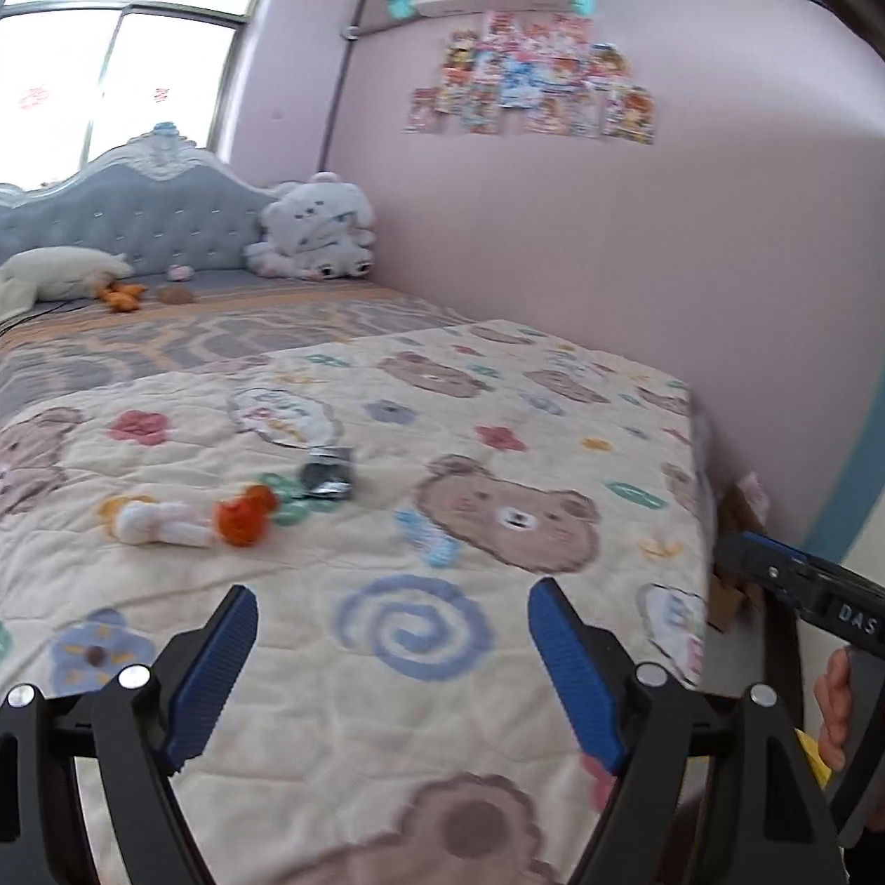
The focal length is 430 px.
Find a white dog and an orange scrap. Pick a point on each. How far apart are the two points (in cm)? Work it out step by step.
White dog: at (322, 225), depth ≈ 188.1 cm
Orange scrap: at (245, 518), depth ≈ 35.8 cm
Offset across the image ≈ 131.8 cm
Depth offset = 188.1 - 35.8 = 152.3 cm
Distance = √(offset across the image² + depth offset²) = √(131.8² + 152.3²) = 201.4 cm
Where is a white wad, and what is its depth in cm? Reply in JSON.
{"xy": [161, 523], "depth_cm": 32.1}
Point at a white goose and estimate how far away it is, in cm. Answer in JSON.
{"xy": [55, 271], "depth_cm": 107.3}
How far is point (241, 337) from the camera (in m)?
0.985
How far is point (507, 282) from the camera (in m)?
1.719
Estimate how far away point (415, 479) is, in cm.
51.0
